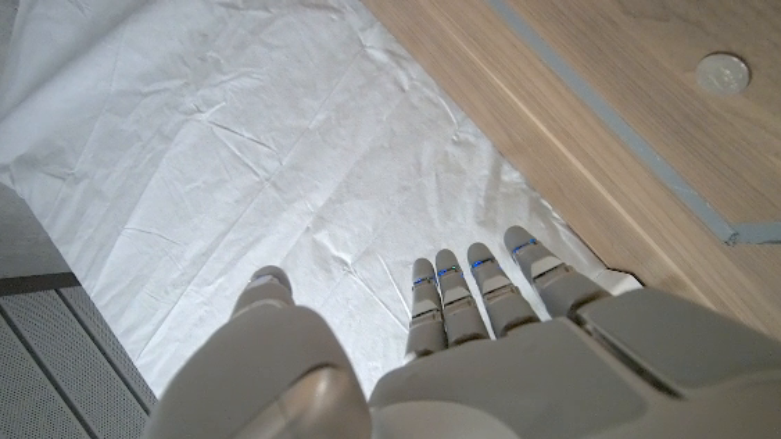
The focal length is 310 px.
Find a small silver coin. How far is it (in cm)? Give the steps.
Pixel: (722, 72)
Endpoints: (723, 52), (723, 95)
Apparent span = 95 - 52 = 43 px
Real span ≈ 2.1 cm
Distance from the camera = focal length * real span / apparent span = 310 * 2.1 / 43 = 15.1 cm
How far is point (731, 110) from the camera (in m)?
0.169
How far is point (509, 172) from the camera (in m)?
0.517
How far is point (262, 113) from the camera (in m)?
0.590
